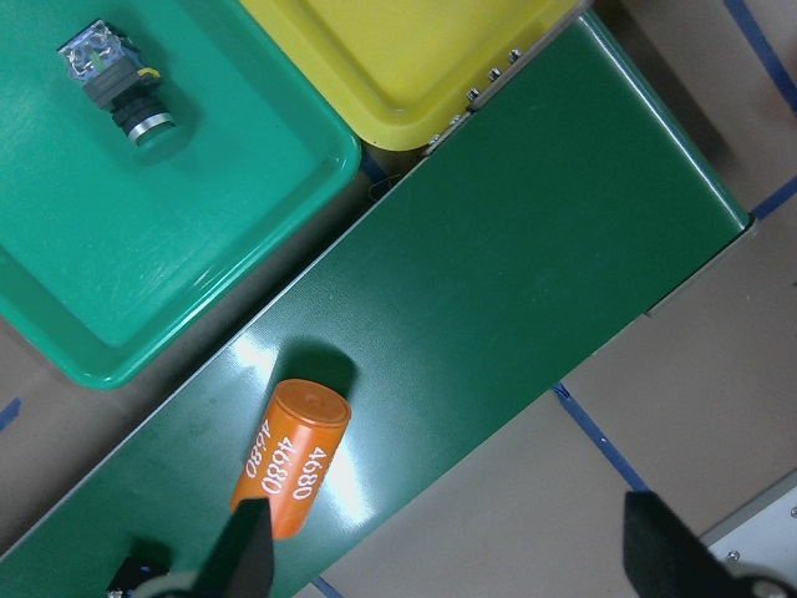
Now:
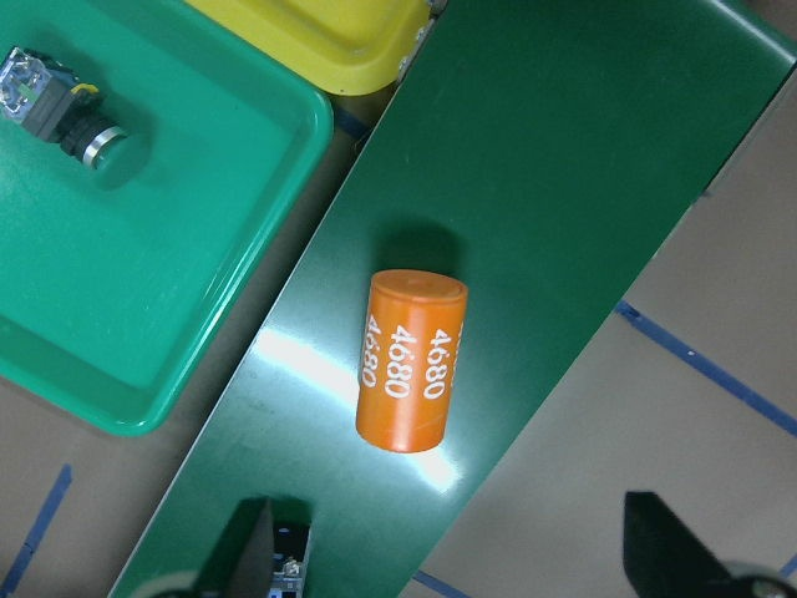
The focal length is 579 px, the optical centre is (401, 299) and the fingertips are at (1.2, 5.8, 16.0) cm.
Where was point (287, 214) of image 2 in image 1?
[295, 232]
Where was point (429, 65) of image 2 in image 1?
[452, 155]
